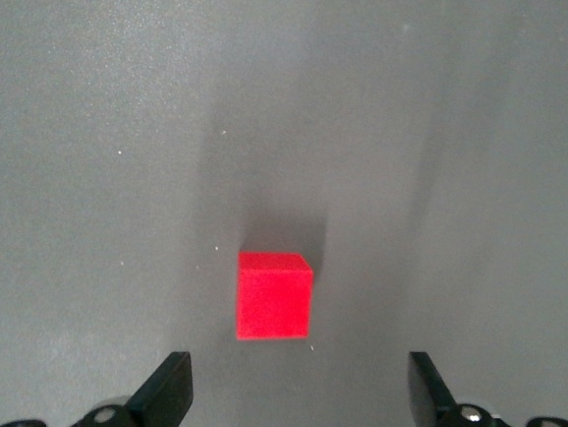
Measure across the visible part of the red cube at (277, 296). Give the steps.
Actual span ≈ 3.3 cm
Endpoints: (237, 295), (309, 297)
Span in pixels = √((309 - 237)² + (297 - 295)²) = 72 px
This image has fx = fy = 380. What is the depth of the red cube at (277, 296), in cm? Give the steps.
Depth = focal length × actual span / span in pixels = 380 × 3.3 / 72 = 17.4 cm
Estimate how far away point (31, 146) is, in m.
0.172
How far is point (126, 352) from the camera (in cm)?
19.9
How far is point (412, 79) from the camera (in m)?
0.207
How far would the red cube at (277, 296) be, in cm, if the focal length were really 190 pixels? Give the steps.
Depth = focal length × actual span / span in pixels = 190 × 3.3 / 72 = 8.7 cm
